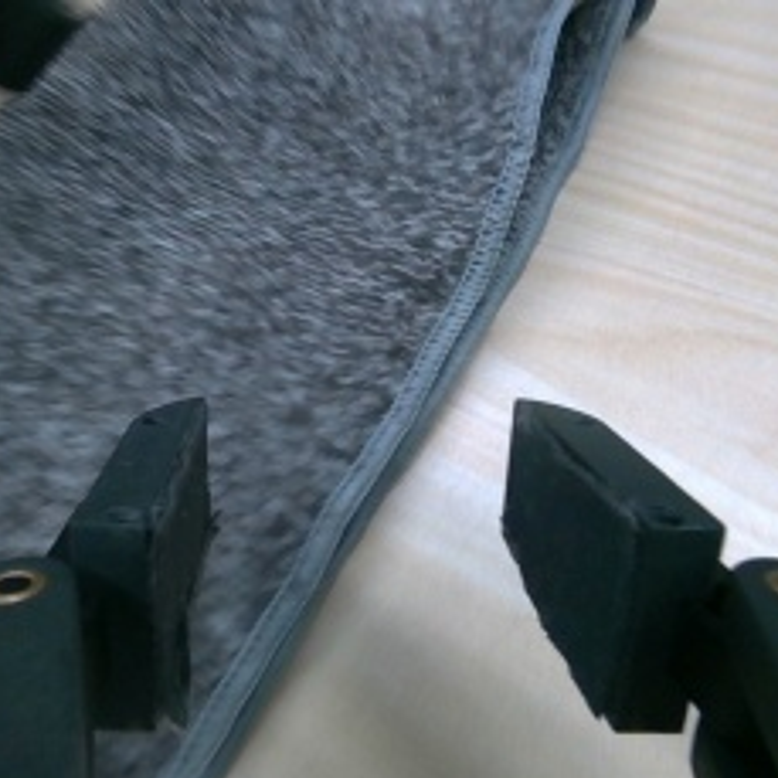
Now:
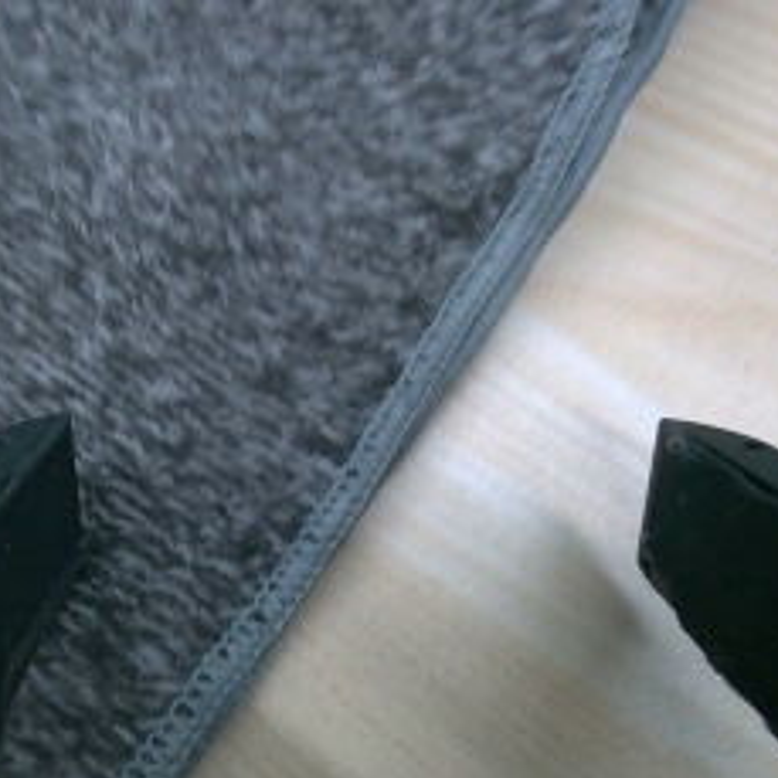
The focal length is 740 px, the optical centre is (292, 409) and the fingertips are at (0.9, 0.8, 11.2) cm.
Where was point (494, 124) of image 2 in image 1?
[446, 217]
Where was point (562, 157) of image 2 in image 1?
[497, 236]
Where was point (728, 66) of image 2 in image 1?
[638, 150]
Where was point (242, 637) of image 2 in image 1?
[283, 603]
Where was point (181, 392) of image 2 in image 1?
[224, 430]
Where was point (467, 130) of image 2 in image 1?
[427, 224]
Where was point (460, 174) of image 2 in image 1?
[425, 256]
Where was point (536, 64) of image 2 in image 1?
[471, 171]
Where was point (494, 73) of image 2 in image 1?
[443, 180]
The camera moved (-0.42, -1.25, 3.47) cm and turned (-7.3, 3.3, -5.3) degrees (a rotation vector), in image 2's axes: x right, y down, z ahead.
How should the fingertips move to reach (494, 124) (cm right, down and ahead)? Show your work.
In image 1: (446, 217)
Lens distortion: small
Without the rotation = (446, 217) rotated by (7.3, -3.3, 5.3) degrees = (429, 129)
Parallax in x = 429 - 494 = -65 px
Pixels from centre = 429 - 292 = 137 px
Depth = (focal length · move right - pixels from centre · move ahead) / parallax = (740 · (-0.42) - 137 · 3.47) / (-65) = (-310.8 - 475.39) / (-65) = -786.19 / (-65) = 12.1 cm
Right of the camera = (x - centre x) · depth / focal length = (494 - 292) · 12.1 / 740 = 3.3 cm
Down from the camera = (y - centre y) · depth / focal length = (124 - 409) · 12.1 / 740 = -4.7 cm
From the fingertips = (right, down, depth) - fingertips = (3.3, -4.7, 12.1) - (0.9, 0.8, 11.2) = (2.4, -5.5, 0.9) cm
Would closing now pinch that exact spot? no
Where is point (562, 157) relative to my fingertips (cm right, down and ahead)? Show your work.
In image 1: (497, 236)
Lens distortion: small
Without the rotation = (497, 236) rotated by (7.3, -3.3, 5.3) degrees = (478, 155)
Parallax in x = 478 - 562 = -84 px
Pixels from centre = 478 - 292 = 186 px
Depth = (focal length · move right - pixels from centre · move ahead) / parallax = (740 · (-0.42) - 186 · 3.47) / (-84) = (-310.8 - 645.42) / (-84) = -956.22 / (-84) = 11.4 cm
Right of the camera = (x - centre x) · depth / focal length = (562 - 292) · 11.4 / 740 = 4.2 cm
Down from the camera = (y - centre y) · depth / focal length = (157 - 409) · 11.4 / 740 = -3.9 cm
From the fingertips = (right, down, depth) - fingertips = (4.2, -3.9, 11.4) - (0.9, 0.8, 11.2) = (3.3, -4.7, 0.2) cm
Would closing now pinch that exact spot? no
